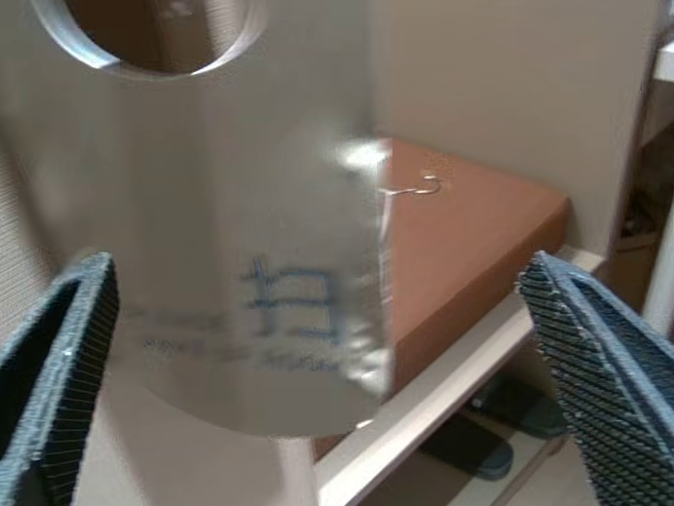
deeper of the point at (1, 275) and the point at (572, 197)	the point at (572, 197)
depth at the point at (512, 378)	1170 mm
measured depth of the point at (168, 429)	271 mm
dist the point at (512, 378) to the point at (168, 429)	991 mm
depth order the point at (652, 128) vs the point at (195, 447) - farther	the point at (652, 128)
3D dist the point at (195, 447) to the point at (235, 449)	30 mm
the point at (235, 449) z-depth	314 mm
